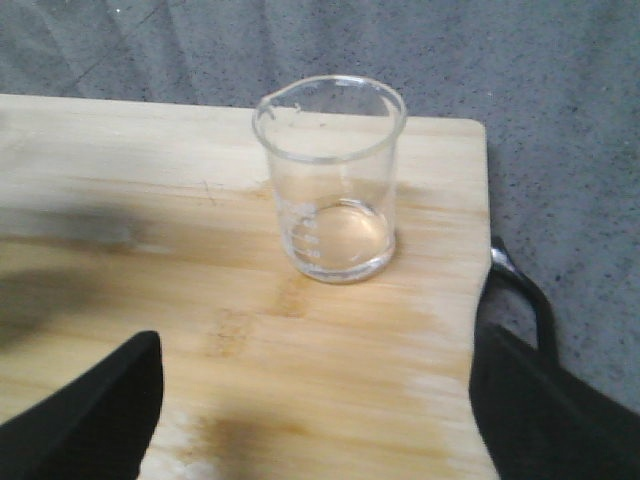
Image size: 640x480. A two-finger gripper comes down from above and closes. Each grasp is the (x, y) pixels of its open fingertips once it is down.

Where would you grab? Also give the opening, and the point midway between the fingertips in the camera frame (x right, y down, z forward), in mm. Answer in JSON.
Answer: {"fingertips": [[215, 207], [441, 146]], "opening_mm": 89, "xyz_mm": [4, -20, 181]}

